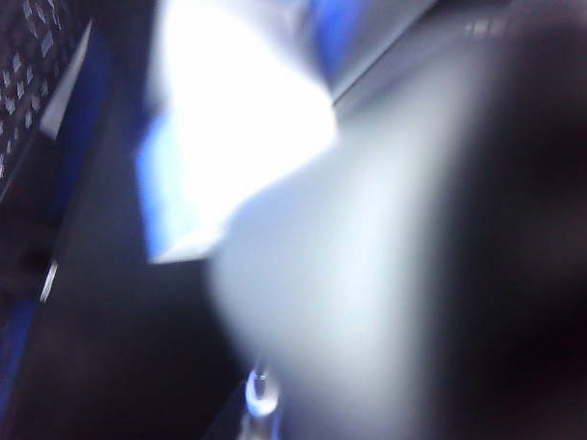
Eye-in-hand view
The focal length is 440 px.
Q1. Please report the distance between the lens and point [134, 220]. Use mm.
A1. 400 mm

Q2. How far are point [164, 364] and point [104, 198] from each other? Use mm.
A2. 158 mm

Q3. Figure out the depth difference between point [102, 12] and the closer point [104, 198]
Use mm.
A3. 119 mm

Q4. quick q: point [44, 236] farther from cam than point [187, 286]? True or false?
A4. True

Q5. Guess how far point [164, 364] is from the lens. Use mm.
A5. 388 mm

